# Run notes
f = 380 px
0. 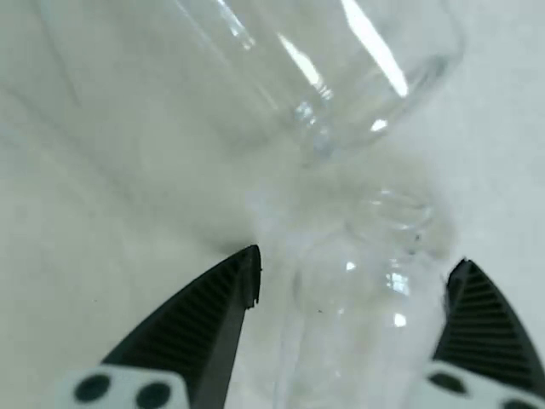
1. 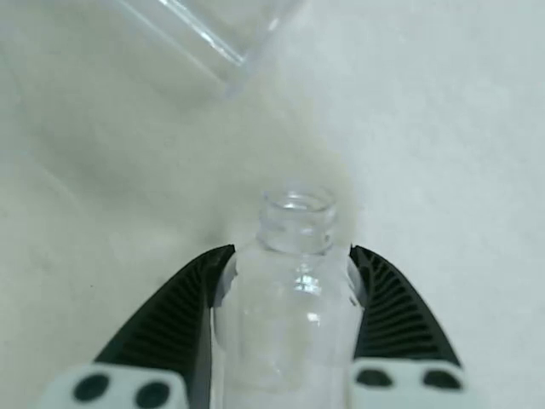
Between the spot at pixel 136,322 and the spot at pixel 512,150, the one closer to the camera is the spot at pixel 136,322.
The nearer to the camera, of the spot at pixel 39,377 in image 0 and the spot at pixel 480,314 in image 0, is the spot at pixel 480,314 in image 0.
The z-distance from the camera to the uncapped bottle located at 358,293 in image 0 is 12.5 cm.
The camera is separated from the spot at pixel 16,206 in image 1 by 12.2 cm.
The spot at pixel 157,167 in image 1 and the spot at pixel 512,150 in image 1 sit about 10.5 cm from each other.
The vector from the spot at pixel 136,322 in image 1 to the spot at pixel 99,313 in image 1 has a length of 6.0 cm.
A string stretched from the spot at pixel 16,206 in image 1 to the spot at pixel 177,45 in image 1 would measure 7.4 cm.
